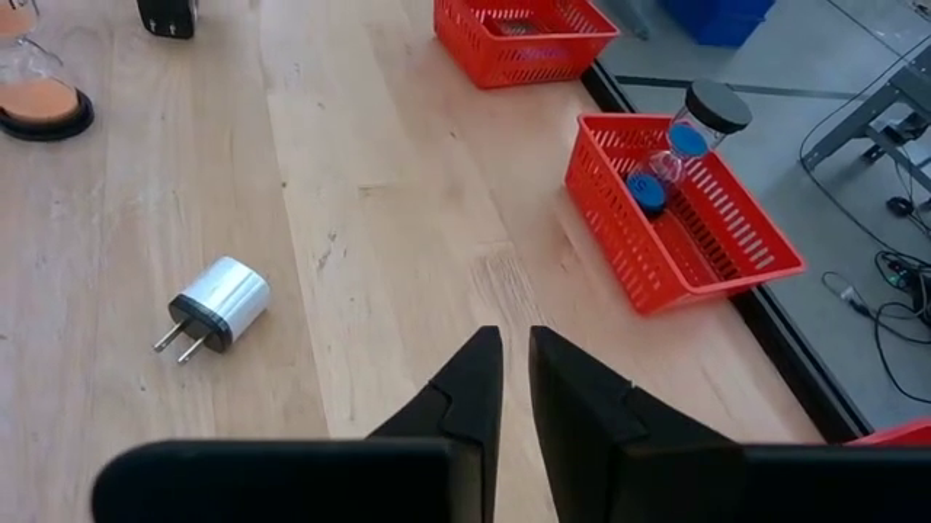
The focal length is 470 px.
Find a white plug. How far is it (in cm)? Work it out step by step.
Position in the image: (216, 310)
Opposite edges: (185, 287), (234, 341)
Size in pixels = sqrt((234 - 185)^2 + (341 - 287)^2) = 73 px
Physical size ≈ 3.3 cm
Distance from the camera = focal length * physical size / size in pixels = 470 * 3.3 / 73 = 21.2 cm
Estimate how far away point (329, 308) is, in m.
0.26
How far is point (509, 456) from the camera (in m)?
0.24
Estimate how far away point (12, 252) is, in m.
0.23
